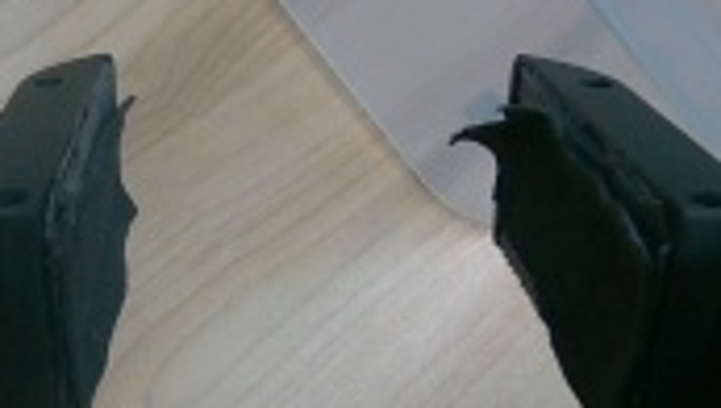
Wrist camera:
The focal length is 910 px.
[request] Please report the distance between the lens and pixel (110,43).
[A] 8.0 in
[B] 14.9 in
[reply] A
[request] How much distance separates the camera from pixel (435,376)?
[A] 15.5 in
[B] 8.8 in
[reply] B
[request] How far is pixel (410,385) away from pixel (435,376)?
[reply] 0.3 in
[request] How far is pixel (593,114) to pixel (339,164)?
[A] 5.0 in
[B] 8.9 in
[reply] A
